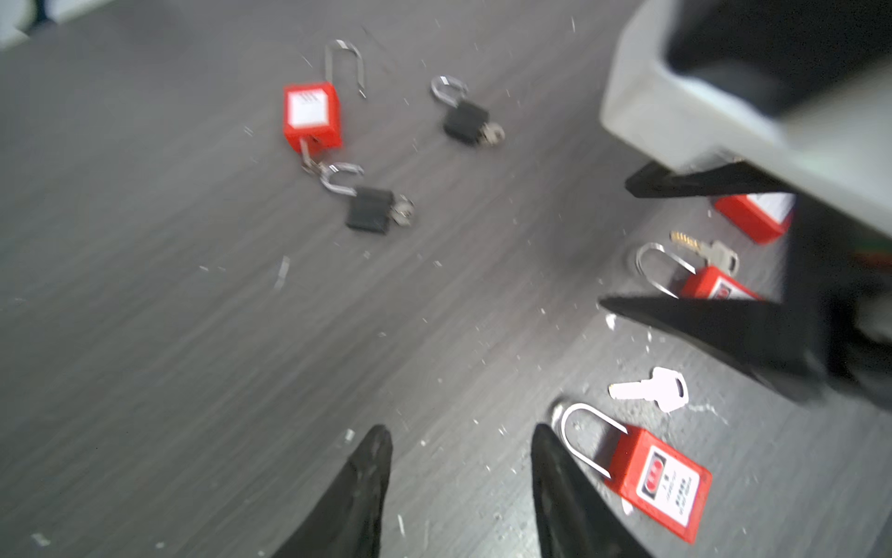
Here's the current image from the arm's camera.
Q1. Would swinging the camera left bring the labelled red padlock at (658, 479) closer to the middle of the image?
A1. No.

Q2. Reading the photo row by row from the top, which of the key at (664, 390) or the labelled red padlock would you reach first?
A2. The key.

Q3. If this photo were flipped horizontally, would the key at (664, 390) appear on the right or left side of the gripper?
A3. Left.

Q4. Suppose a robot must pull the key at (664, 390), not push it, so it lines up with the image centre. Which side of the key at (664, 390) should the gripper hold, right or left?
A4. Left.

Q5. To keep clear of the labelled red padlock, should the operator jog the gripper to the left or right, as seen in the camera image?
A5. Left.

